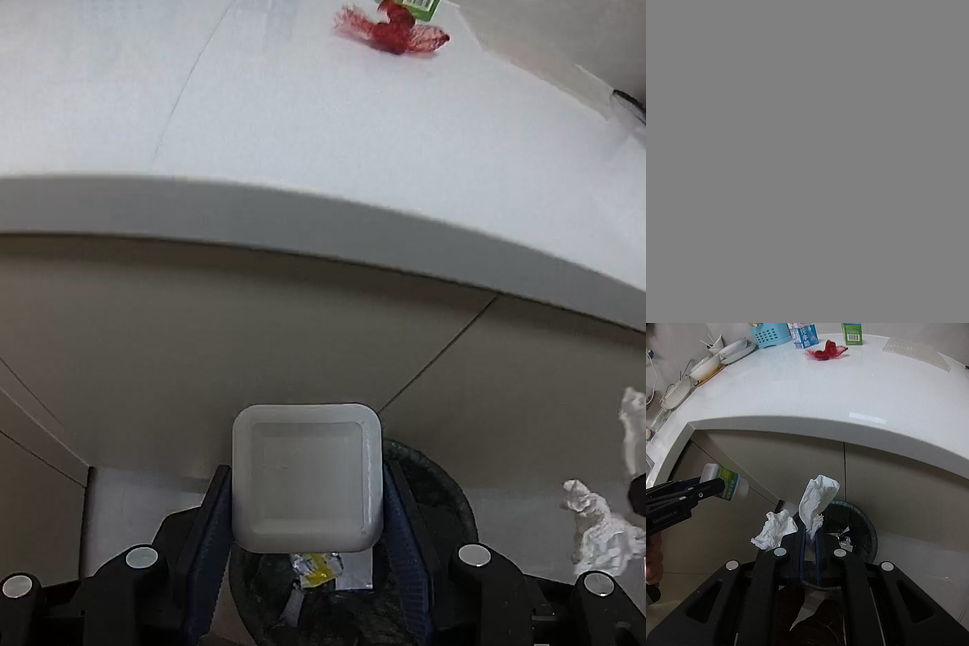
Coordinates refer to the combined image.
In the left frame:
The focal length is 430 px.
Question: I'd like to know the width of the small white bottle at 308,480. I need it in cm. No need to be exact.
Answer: 4 centimetres

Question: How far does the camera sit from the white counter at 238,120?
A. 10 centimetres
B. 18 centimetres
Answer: B

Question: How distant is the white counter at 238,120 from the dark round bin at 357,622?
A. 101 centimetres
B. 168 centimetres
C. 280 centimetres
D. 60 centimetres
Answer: D

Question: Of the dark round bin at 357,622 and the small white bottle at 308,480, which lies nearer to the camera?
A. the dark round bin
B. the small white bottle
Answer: B

